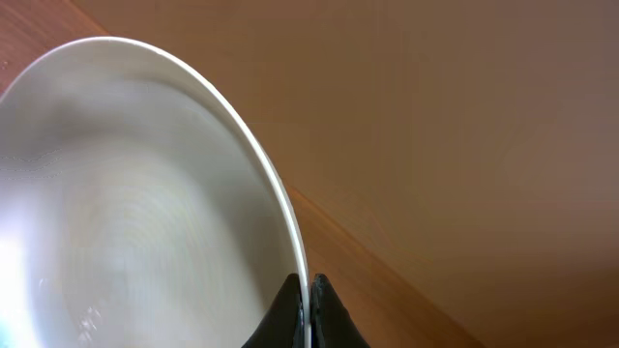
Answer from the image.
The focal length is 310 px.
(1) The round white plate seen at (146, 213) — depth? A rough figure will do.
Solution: That's 128 millimetres.
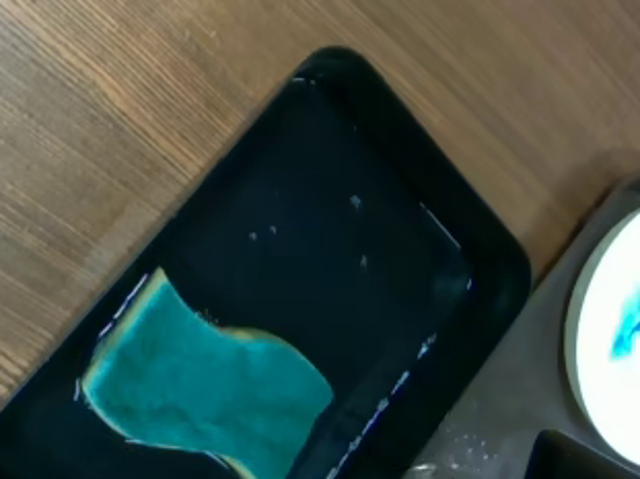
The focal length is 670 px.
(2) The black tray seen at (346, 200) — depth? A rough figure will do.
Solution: That's 382 millimetres.
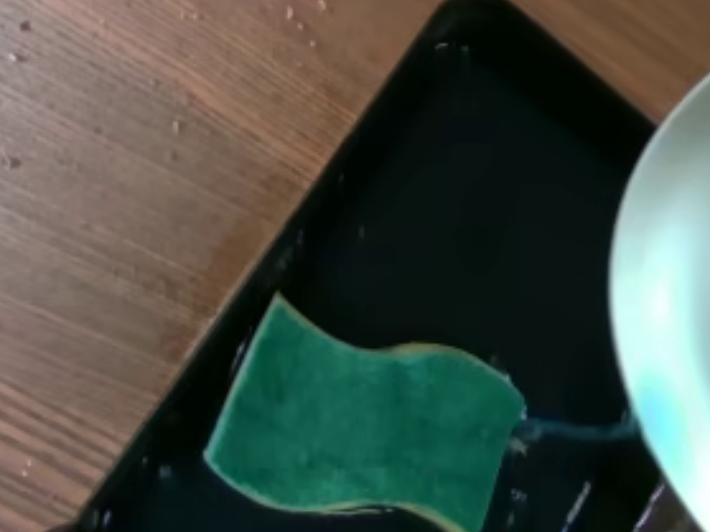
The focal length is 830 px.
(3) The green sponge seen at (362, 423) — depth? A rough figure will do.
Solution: That's 330 millimetres.
